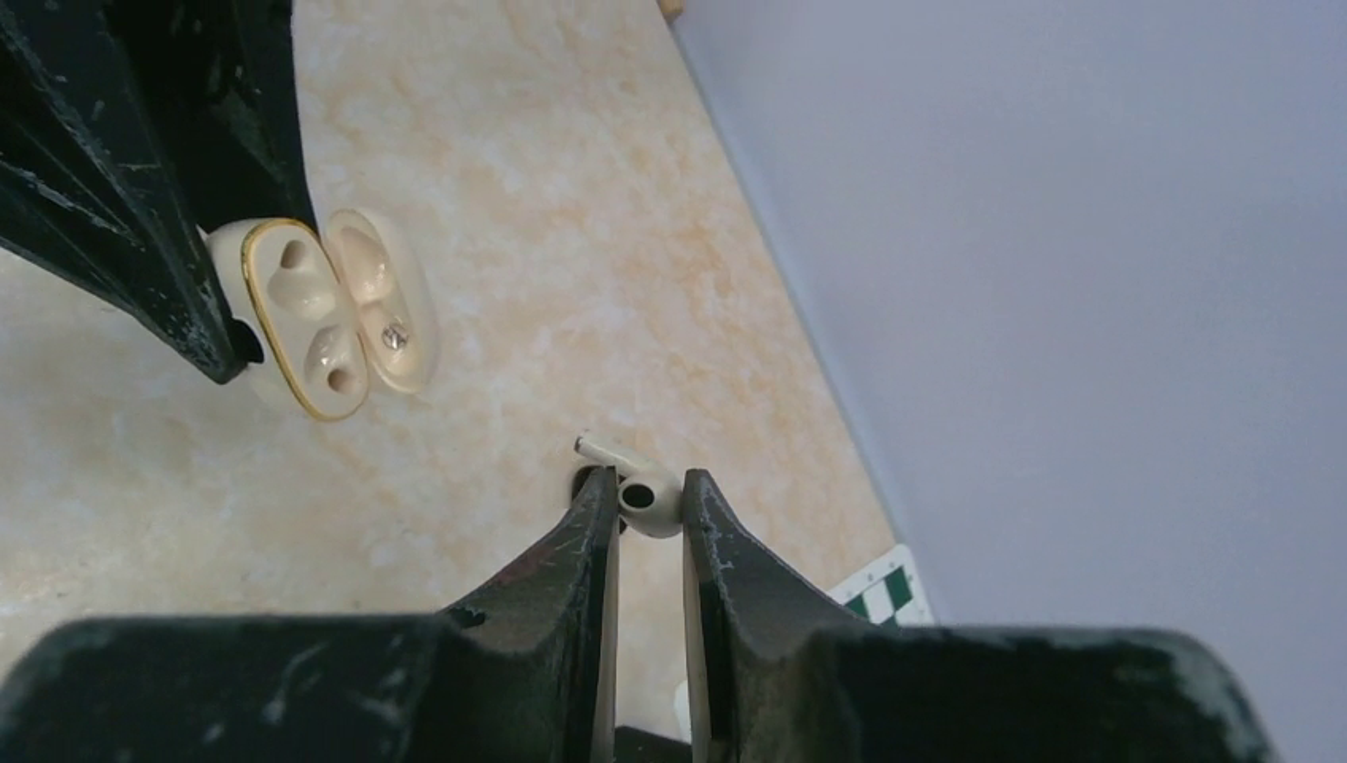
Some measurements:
What's the length of the vector from the cream charging case at 329,298 to the whitish earbud at 652,488? In the real scene, the cream charging case at 329,298 and the whitish earbud at 652,488 are separated by 3.9 inches, point to point.
What's the depth to the whitish earbud at 652,488? From the lens, the whitish earbud at 652,488 is about 5.6 inches away.
Measure longest side of the lid at 377,266. The span of the lid at 377,266 along its longest direction is 2.0 inches.
